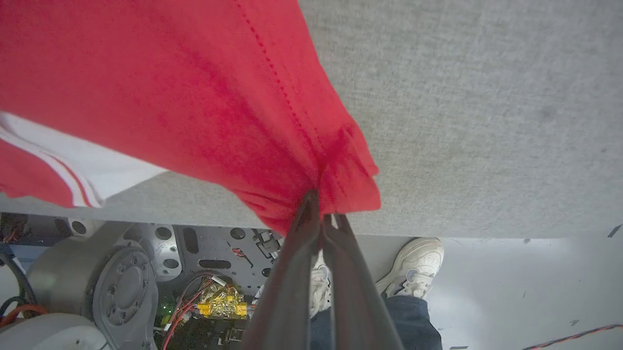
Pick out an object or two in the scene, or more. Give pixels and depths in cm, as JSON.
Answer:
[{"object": "garment", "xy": [170, 87], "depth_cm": 9.6}]

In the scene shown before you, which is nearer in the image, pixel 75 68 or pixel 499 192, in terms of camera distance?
pixel 75 68

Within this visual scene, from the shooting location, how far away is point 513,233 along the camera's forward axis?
16.7 cm

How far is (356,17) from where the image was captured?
0.09 metres

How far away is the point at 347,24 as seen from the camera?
3.43 inches

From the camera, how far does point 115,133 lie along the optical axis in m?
0.11

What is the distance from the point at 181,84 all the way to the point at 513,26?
0.440ft

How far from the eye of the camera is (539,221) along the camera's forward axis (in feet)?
0.52

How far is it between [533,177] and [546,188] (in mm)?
17

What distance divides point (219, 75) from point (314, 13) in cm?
4.2

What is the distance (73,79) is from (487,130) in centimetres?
18.5

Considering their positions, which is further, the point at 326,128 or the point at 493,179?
the point at 493,179

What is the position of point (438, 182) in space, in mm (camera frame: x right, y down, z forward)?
(72, 5, 137)

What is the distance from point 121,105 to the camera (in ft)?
0.33

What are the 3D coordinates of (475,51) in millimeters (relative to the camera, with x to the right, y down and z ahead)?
(67, -50, 96)

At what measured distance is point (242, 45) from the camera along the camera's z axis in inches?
3.38

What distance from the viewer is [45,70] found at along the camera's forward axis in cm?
8.9
